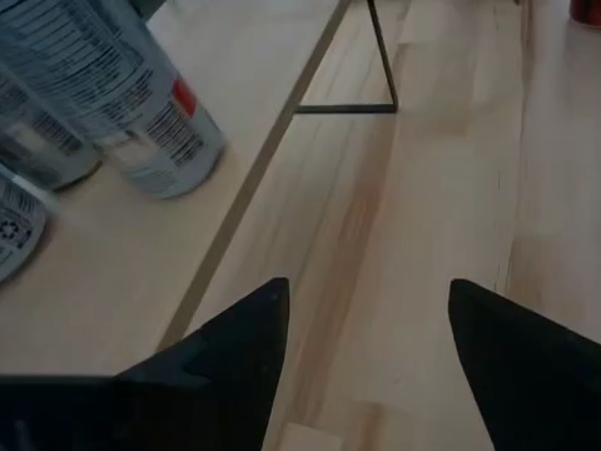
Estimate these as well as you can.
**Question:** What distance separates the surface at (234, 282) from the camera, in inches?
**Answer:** 14.4 inches

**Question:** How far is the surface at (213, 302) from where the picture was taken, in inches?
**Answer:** 14.2 inches

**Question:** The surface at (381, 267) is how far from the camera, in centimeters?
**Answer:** 32.0 centimeters

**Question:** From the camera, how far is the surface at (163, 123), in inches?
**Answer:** 7.5 inches

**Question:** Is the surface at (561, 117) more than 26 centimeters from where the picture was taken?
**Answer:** yes

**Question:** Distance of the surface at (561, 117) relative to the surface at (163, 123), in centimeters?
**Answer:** 32.6 centimeters

